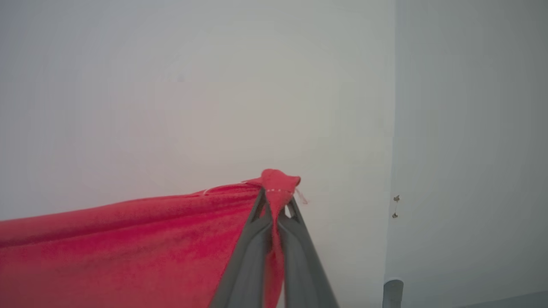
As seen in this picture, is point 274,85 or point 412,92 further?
point 412,92

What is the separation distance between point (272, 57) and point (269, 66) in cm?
1.7

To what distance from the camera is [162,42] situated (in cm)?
27.6

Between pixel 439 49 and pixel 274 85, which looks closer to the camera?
pixel 274 85

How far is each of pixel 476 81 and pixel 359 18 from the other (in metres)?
0.255

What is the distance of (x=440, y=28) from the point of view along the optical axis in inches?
14.19

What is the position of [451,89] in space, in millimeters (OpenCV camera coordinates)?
(323, -146, 379)

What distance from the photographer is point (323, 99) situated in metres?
0.283

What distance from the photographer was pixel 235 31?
268mm

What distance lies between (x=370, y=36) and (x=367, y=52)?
2.7 cm

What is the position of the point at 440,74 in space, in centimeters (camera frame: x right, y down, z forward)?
(30.0, -17.2, 37.6)

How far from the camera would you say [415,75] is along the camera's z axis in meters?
0.371

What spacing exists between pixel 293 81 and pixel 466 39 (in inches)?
14.00

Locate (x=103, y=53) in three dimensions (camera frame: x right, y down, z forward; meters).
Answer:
(-0.242, -0.163, 0.289)

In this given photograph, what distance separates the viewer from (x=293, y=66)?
259 millimetres

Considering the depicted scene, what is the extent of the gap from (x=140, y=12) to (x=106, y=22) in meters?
0.054

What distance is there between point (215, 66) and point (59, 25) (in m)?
0.255

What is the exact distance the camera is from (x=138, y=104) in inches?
13.16

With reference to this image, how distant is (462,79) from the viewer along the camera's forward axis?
37.7cm

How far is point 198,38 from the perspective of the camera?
0.272 metres
